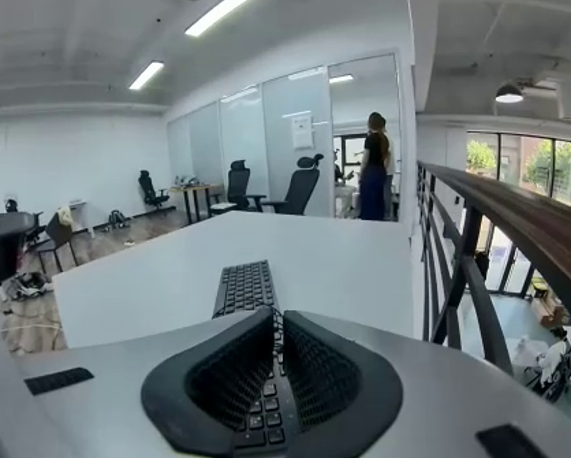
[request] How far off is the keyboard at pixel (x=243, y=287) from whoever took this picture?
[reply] 0.449 m
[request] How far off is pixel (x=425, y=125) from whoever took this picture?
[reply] 4.093 m
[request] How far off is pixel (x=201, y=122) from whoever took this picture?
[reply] 3.889 m
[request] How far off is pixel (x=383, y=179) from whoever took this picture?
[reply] 2.359 m
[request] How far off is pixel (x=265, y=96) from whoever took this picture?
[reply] 2.901 m
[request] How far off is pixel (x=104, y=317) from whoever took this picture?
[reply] 0.365 m
